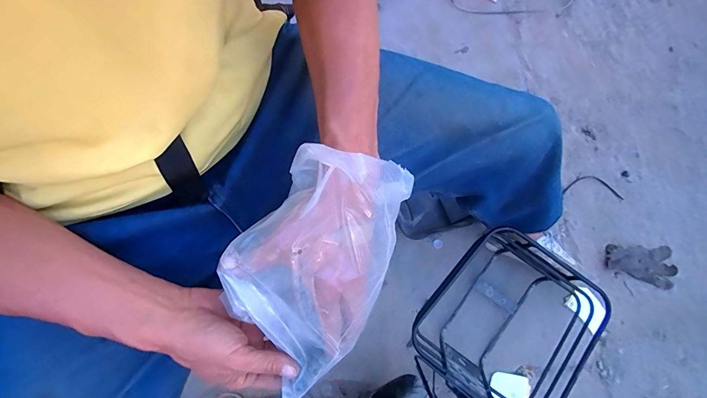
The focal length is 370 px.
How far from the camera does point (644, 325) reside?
34.28 inches

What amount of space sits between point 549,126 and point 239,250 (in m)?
0.420

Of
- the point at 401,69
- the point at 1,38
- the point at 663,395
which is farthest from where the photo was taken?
the point at 663,395

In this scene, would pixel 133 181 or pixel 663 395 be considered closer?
pixel 133 181

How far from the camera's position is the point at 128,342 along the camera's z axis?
0.314 meters

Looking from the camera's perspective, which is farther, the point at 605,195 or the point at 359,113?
the point at 605,195

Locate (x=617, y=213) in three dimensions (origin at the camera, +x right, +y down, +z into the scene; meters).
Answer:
(0.684, 0.038, 0.947)

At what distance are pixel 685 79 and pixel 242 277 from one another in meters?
1.334

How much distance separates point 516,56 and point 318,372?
1045 millimetres

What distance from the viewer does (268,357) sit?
34.8 centimetres

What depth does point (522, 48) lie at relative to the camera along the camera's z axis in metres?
1.063

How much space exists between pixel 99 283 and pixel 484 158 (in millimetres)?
445

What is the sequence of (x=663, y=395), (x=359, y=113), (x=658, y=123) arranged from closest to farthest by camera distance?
1. (x=359, y=113)
2. (x=663, y=395)
3. (x=658, y=123)

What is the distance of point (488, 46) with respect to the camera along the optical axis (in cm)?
105.7

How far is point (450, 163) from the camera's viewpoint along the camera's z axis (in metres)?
0.470

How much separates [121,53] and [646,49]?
1.337 meters

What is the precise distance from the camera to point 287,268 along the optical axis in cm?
31.2

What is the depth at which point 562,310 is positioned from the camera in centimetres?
87.7

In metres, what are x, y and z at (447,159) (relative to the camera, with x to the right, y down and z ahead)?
(0.120, -0.050, 0.463)

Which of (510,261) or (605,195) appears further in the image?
(605,195)

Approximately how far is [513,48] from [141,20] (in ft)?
3.575

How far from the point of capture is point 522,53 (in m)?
1.061

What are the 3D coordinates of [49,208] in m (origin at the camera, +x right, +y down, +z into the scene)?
(-0.279, 0.009, 0.335)
